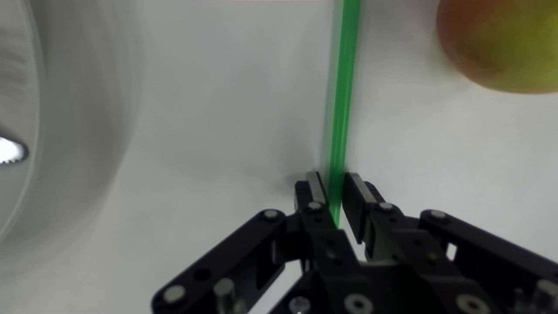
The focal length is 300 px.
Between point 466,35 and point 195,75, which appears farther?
point 195,75

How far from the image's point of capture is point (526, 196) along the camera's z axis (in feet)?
0.571

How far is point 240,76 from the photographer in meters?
0.152

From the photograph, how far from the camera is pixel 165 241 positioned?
0.572 feet

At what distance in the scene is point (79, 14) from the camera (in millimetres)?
143

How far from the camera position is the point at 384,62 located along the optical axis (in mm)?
152

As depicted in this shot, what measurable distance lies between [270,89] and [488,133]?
12.2cm

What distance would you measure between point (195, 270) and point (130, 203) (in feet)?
0.319

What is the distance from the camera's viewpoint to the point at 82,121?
15.6 centimetres

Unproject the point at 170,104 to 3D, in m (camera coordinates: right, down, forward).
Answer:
(-0.054, -0.027, 0.155)

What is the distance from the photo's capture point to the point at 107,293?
182 mm

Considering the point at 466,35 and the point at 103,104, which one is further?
the point at 103,104

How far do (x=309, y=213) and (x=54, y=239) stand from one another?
0.152 meters

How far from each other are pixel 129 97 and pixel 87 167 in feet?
0.151

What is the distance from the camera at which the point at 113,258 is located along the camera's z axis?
0.579ft

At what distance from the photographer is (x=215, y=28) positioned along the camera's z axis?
0.146 meters

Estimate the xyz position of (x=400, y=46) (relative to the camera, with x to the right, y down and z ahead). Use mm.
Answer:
(64, -55, 151)

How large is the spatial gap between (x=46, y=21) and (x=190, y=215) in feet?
0.392

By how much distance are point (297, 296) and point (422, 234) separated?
1.93 inches

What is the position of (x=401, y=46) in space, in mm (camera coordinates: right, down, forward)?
(64, -55, 151)

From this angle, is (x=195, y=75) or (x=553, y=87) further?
(x=195, y=75)
